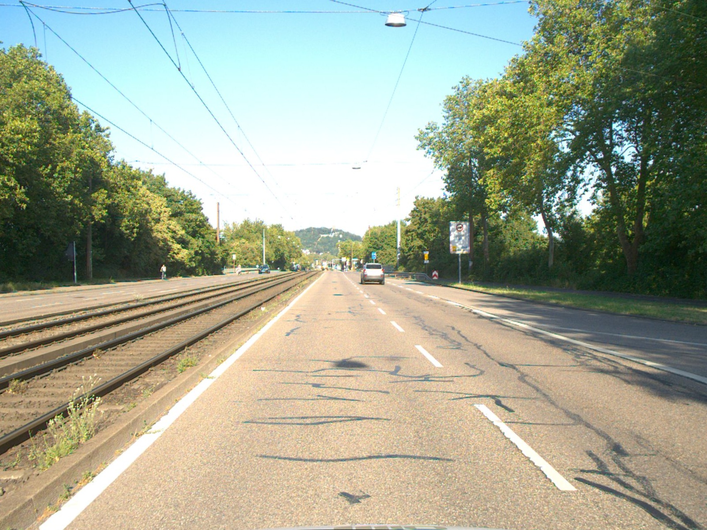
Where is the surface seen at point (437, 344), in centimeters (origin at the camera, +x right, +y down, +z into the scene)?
(168, 151, 1434)

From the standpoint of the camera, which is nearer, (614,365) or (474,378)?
(474,378)

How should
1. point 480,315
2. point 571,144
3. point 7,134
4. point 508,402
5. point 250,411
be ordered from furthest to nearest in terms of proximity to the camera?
1. point 7,134
2. point 571,144
3. point 480,315
4. point 508,402
5. point 250,411

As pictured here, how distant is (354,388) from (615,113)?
3244 centimetres

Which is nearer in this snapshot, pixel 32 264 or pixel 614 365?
pixel 614 365

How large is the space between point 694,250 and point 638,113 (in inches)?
284

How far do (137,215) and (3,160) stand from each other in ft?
94.4

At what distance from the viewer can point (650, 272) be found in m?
38.1

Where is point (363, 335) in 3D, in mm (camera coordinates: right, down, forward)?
(228, 1519, 16182)

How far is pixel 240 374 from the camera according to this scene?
10277 millimetres

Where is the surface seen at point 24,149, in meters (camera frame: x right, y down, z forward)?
(-20.35, -6.85, 44.16)

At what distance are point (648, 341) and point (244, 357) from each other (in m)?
8.91

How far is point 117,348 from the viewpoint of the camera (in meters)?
14.1

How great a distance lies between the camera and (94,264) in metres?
70.1

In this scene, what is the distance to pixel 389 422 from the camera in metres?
6.99

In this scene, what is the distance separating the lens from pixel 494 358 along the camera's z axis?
40.0 ft

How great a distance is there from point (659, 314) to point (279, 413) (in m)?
19.5

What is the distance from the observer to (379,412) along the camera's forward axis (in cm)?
758

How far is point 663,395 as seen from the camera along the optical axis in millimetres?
8682

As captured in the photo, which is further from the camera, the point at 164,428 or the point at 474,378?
the point at 474,378

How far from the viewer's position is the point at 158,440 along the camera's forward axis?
629 centimetres

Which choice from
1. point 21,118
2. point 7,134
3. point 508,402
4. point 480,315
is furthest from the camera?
point 21,118

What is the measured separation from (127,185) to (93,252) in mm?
7290
